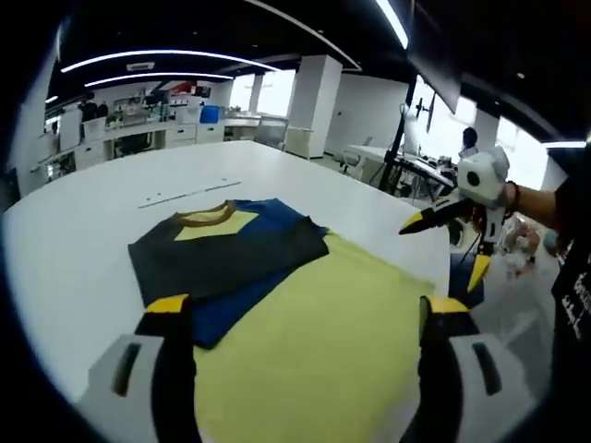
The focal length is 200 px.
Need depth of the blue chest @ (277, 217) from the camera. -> approx. 388 millimetres
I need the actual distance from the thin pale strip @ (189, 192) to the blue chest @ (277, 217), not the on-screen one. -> approx. 245 millimetres
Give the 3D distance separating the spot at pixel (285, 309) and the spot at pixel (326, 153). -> approx. 5494 millimetres
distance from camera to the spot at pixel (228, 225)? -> approx. 339 millimetres
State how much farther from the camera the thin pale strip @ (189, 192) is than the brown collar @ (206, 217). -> approx. 82 millimetres
